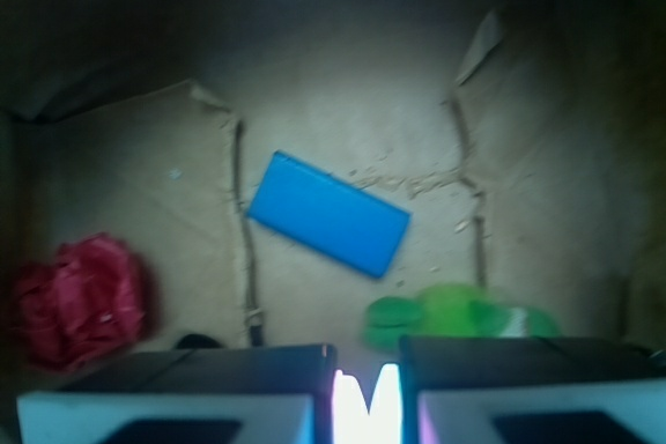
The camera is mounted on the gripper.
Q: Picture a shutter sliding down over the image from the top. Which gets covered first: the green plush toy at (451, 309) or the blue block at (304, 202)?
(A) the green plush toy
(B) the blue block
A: B
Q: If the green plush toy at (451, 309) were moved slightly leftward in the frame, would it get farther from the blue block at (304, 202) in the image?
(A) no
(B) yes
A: A
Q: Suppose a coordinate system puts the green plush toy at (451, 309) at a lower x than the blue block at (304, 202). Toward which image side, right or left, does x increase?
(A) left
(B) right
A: A
